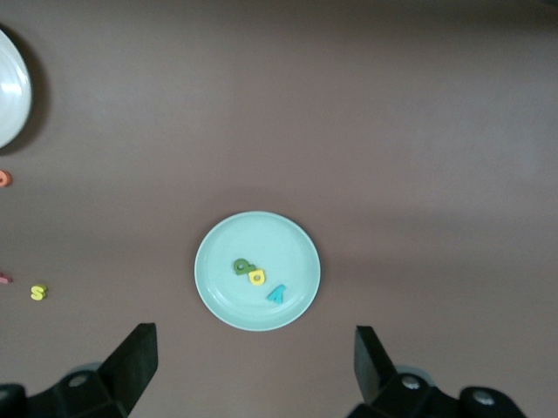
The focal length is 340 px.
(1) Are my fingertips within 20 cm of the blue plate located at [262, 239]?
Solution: no
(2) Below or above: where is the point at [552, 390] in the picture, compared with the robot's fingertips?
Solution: below
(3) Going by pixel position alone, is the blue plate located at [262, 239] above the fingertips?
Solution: yes
